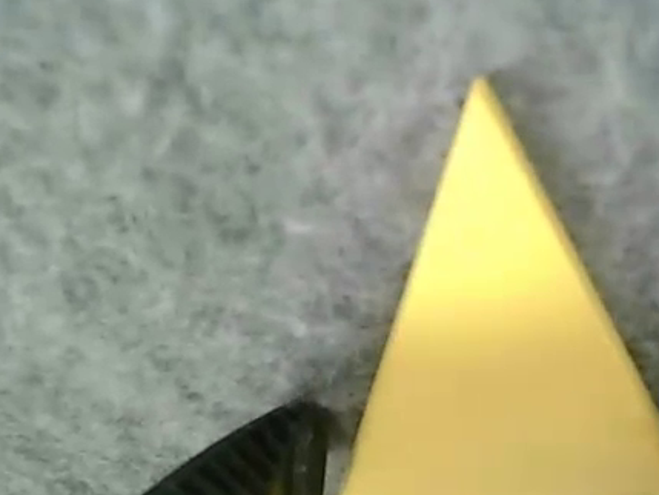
I want the one farther from the camera, the spot at pixel (x=590, y=103) or the spot at pixel (x=307, y=449).
1. the spot at pixel (x=307, y=449) 2. the spot at pixel (x=590, y=103)
1.
Which is farther from the spot the photo was taken from, the spot at pixel (x=426, y=168) or the spot at pixel (x=241, y=420)?
1. the spot at pixel (x=426, y=168) 2. the spot at pixel (x=241, y=420)
2.
The spot at pixel (x=604, y=63): less than 7.3 in from camera?
1. No 2. Yes
2.
How much distance lies between the spot at pixel (x=307, y=449) and the spot at pixel (x=590, y=103), point to point?
1. 2.7 in 2. 8.5 in 3. 1.5 in 4. 4.8 in
1.
